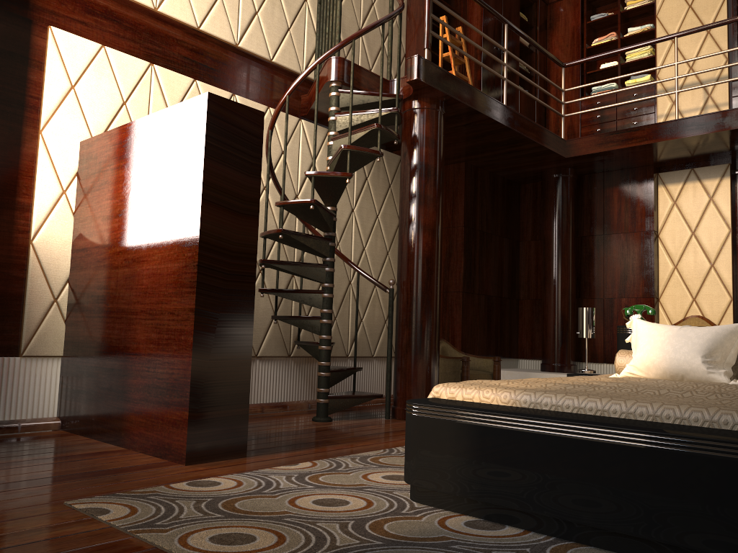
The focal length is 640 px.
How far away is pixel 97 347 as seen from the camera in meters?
3.15

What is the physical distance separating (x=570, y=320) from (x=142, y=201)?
13.8 ft

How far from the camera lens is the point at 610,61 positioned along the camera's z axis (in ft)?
22.0

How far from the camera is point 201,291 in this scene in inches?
104

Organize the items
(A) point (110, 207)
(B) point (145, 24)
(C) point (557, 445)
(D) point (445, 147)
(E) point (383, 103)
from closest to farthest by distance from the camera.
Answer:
(C) point (557, 445)
(A) point (110, 207)
(B) point (145, 24)
(E) point (383, 103)
(D) point (445, 147)

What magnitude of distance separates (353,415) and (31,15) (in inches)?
121

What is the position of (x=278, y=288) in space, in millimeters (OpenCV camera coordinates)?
(-641, 84, 4532)

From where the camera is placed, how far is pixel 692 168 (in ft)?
18.8

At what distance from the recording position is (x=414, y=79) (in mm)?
4119

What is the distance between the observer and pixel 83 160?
11.4 feet

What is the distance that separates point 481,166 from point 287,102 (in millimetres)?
2709

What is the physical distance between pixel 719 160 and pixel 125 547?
5.70 m

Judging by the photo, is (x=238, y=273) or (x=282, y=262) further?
(x=282, y=262)

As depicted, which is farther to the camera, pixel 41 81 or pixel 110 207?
pixel 41 81

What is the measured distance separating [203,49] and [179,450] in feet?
9.17

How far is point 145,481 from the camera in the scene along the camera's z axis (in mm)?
2273

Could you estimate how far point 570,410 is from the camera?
199 centimetres

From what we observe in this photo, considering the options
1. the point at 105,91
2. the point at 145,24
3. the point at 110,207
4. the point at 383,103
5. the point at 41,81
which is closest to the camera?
the point at 110,207

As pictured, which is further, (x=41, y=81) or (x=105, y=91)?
(x=105, y=91)

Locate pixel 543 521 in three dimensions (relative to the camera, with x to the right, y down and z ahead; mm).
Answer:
(486, 686, 1786)

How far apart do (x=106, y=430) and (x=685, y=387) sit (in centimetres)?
253

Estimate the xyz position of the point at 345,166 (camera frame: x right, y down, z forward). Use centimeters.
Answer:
(-15, -69, 400)

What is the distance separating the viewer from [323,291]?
4.10 metres
